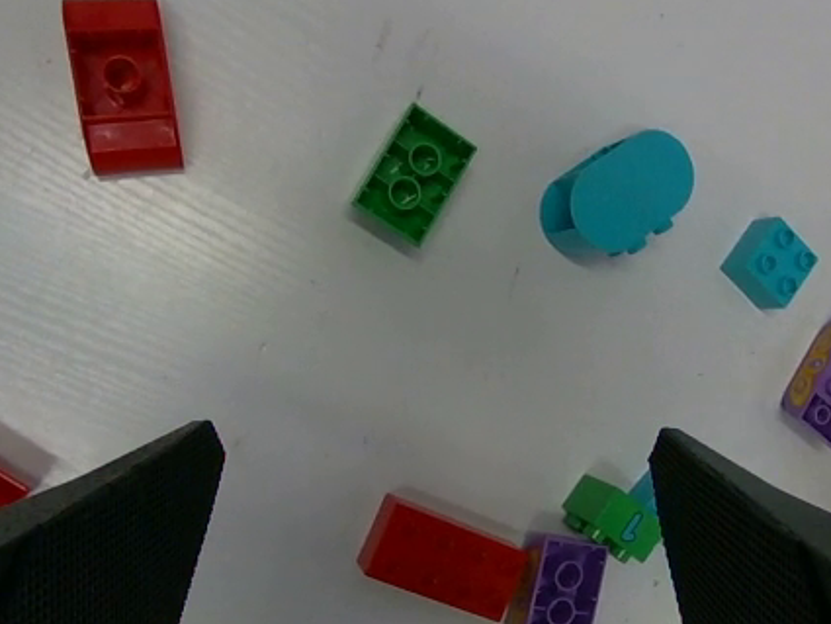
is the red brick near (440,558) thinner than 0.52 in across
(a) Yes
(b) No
b

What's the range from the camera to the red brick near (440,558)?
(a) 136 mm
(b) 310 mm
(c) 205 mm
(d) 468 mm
b

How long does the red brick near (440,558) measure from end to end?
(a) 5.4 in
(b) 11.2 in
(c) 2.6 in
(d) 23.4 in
c

